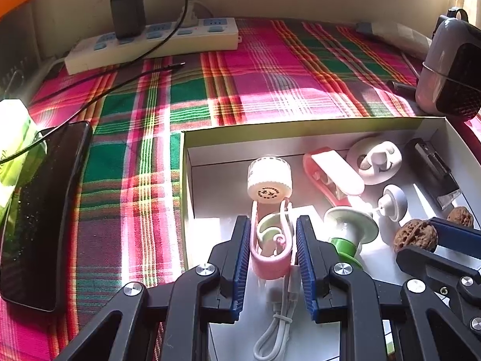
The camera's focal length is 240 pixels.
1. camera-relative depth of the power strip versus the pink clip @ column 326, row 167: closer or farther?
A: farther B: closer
A
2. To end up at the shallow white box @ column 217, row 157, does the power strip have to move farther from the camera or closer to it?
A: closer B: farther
A
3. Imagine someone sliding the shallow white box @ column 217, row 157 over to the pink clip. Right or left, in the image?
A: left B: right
B
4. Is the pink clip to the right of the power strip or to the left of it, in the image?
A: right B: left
A
